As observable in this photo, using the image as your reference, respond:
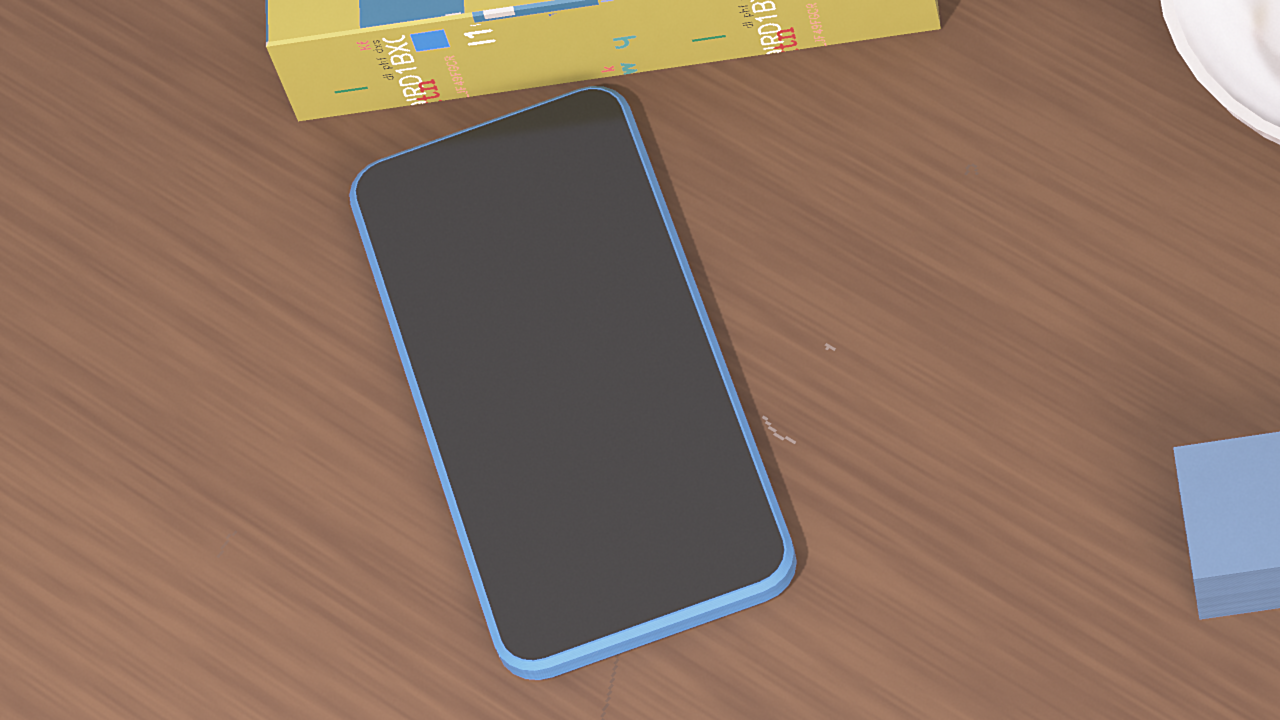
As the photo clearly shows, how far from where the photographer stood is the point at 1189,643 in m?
1.049

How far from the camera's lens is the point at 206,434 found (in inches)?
44.24

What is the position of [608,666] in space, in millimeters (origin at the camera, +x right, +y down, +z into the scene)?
(-8, 73, 1072)

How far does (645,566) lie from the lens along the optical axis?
3.524ft

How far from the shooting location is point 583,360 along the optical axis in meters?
1.106

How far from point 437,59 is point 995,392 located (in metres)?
0.171

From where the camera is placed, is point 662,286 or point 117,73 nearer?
point 662,286

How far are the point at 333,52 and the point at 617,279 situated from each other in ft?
0.314

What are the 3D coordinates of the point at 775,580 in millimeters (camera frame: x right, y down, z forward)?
(32, 52, 1067)

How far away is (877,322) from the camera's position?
1.107 meters

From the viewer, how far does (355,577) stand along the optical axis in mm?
1096

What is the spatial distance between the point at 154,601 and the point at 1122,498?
237mm

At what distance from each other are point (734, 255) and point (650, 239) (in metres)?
0.022

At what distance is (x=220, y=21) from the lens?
1.188 meters

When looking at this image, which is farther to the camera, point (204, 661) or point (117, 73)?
point (117, 73)

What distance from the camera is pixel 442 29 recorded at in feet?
3.723

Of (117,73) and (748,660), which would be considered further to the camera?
(117,73)

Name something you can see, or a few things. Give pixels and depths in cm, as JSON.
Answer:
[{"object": "phone", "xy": [570, 384], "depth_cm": 110.3}]
